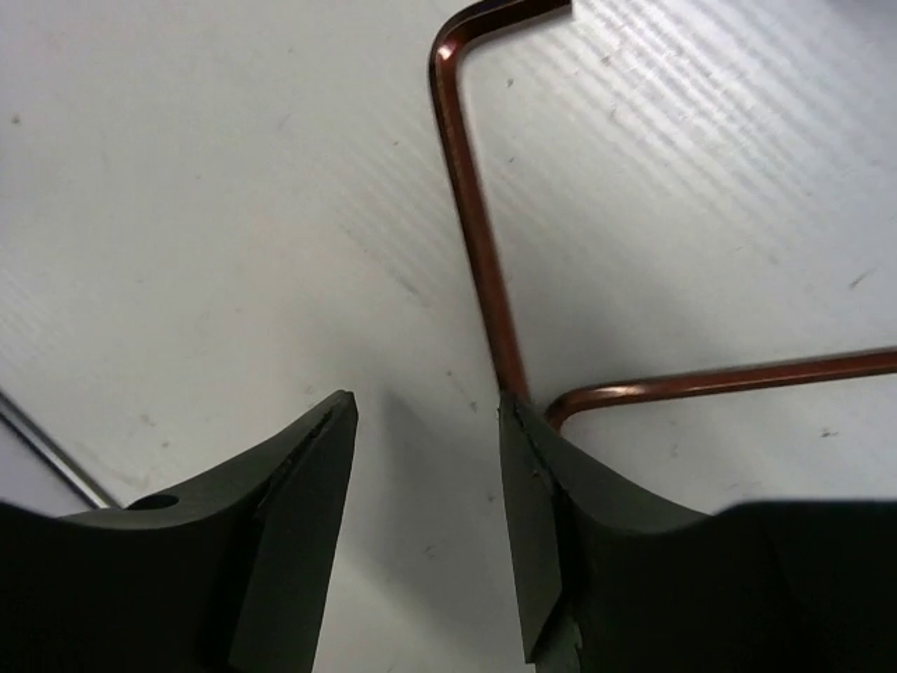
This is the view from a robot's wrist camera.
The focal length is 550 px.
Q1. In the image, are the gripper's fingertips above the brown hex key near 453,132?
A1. no

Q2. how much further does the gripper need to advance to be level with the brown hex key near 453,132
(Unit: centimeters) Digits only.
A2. 5.7

